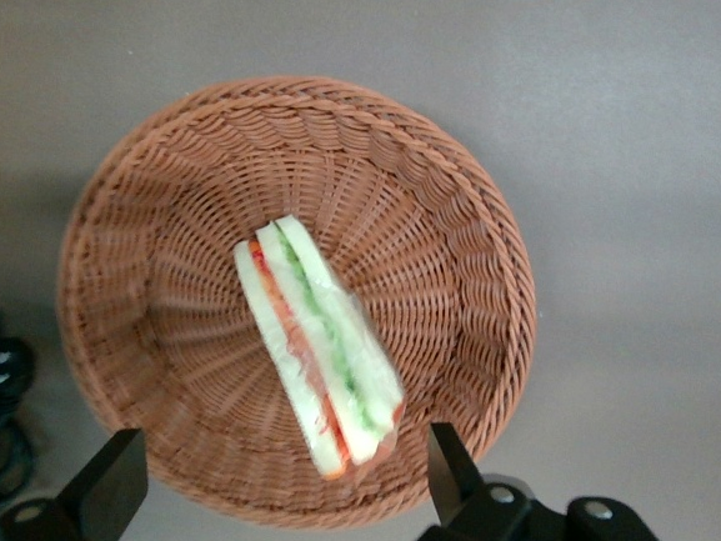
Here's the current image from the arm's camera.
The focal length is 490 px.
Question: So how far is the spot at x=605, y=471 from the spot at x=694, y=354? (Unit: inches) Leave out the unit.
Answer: 4.3

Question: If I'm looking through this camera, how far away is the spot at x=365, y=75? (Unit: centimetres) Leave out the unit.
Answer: 30.4

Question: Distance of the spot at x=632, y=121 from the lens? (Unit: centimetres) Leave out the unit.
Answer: 30.4

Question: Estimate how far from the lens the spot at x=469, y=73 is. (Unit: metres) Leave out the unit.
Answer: 0.301

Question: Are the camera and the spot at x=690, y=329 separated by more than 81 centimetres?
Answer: no

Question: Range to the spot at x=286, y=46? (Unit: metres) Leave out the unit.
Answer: 0.302

